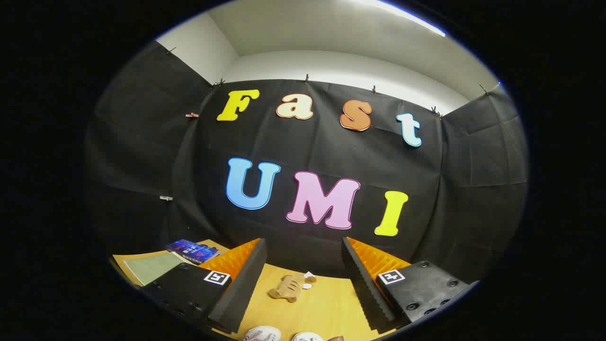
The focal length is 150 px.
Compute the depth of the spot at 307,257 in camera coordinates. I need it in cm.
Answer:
Estimated at 76.2cm.
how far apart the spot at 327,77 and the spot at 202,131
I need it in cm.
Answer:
approx 106.8cm
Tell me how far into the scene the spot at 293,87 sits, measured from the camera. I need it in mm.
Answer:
That's 941mm.
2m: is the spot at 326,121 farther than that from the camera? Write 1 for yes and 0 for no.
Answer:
0
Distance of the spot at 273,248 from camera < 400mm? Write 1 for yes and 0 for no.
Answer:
0
